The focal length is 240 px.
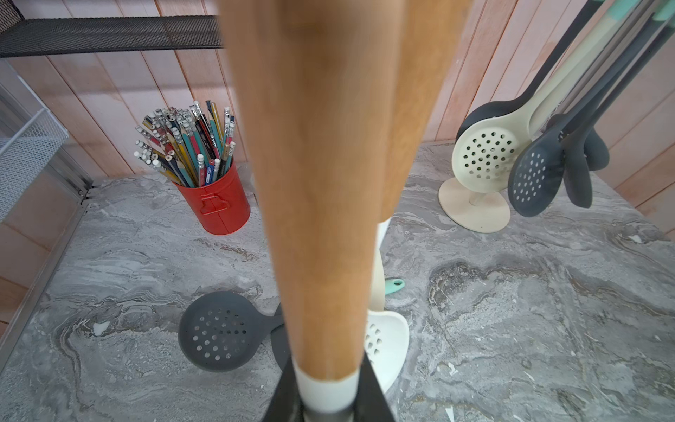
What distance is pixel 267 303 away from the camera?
35.8 cm

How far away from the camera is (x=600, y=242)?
1.432ft

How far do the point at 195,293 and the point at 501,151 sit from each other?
501 mm

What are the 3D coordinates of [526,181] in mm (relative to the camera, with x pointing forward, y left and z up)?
(320, -264, 43)

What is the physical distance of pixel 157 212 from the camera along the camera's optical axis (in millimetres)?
447

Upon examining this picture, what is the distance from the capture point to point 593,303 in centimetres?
37.1

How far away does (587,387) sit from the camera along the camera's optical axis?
30.6 cm

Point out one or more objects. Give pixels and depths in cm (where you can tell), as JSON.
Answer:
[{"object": "skimmer", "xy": [328, 183]}, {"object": "red pencil tin", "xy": [219, 204], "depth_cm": 37.1}]

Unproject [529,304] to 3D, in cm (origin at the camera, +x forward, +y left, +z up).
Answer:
(36.7, -30.9, -12.8)

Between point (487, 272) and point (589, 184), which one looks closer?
point (589, 184)

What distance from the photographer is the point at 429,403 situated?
29.2 cm

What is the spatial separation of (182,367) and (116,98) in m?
0.430

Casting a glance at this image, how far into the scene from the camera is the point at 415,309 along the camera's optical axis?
1.171 feet

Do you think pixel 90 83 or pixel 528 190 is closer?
pixel 528 190

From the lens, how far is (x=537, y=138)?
1.013 feet

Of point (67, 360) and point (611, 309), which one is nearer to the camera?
point (67, 360)

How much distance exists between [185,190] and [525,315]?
1.743 ft

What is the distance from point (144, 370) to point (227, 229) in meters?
0.207
